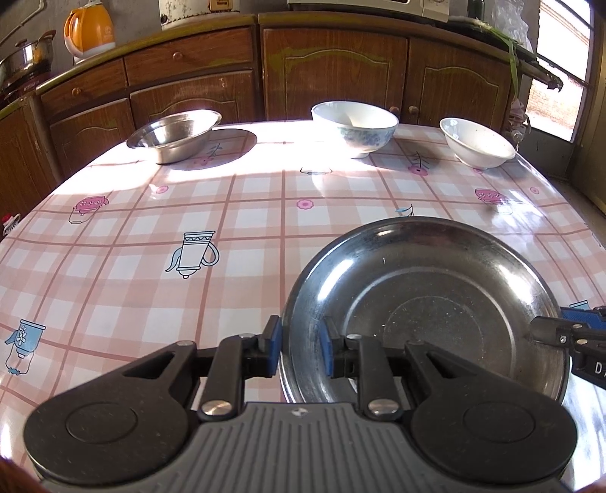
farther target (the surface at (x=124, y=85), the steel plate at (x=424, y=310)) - the surface at (x=124, y=85)
